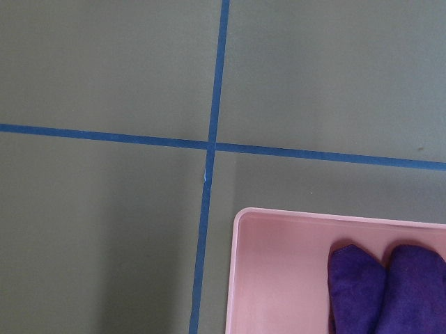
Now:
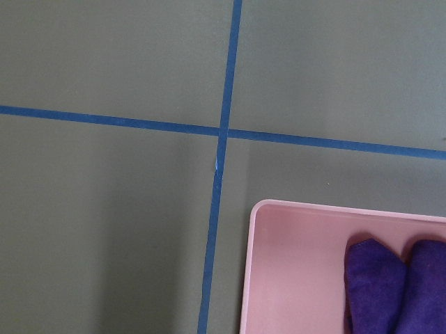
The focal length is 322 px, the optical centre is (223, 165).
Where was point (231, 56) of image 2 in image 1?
[217, 74]
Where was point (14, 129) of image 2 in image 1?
[14, 146]
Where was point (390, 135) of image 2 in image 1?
[368, 146]
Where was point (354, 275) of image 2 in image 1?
[336, 280]
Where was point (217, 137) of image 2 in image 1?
[205, 150]
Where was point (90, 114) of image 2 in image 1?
[86, 130]
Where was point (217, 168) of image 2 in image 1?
[205, 180]
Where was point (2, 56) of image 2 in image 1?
[3, 78]
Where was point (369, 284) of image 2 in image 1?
[350, 287]
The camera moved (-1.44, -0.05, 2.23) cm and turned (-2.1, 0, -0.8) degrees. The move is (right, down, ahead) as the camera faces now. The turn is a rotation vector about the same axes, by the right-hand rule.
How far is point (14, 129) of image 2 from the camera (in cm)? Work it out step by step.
In image 1: (14, 146)
Lens distortion: small
Without the rotation = (14, 146) rotated by (2.1, 0, 0.8) degrees = (14, 131)
Shift in y = 131 − 129 = 2 px, too small to triangulate
Depth by eye ≈ 37.8 cm
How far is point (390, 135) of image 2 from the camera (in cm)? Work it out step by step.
In image 1: (368, 146)
Lens distortion: small
Without the rotation = (368, 146) rotated by (2.1, 0, 0.8) degrees = (369, 136)
Shift in x = 369 − 390 = -21 px
Pixels from centre = 369 − 223 = 146 px
Depth = (focal length × move right − pixels from centre × move ahead) ÷ shift = (322 × (-1.44) − 146 × 2.23) ÷ (-21) = (-463.68 − 325.58) ÷ (-21) = -789.26 ÷ (-21) = 37.6 cm
